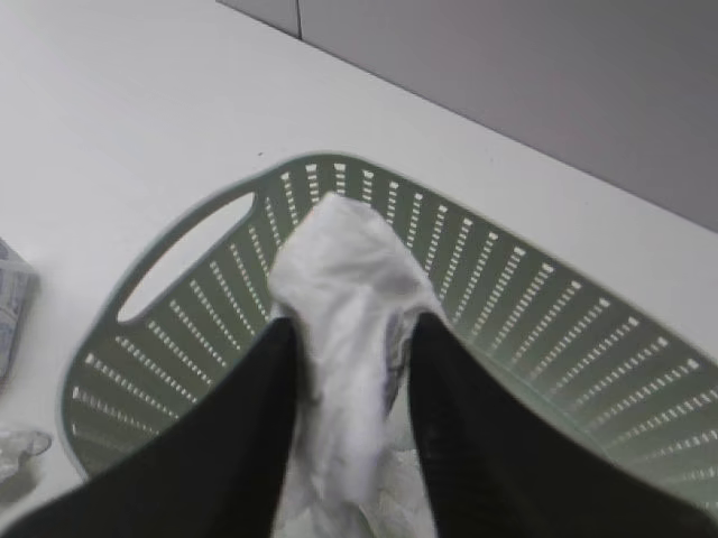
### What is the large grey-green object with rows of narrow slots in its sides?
It is a plastic basket with a cut-out handle.

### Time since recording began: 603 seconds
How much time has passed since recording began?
603 seconds

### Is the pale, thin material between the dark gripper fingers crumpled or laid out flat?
It is crumpled and bunched up.

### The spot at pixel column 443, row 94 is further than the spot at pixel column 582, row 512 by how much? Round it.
11 inches

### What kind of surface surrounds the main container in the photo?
A plain, pale surface

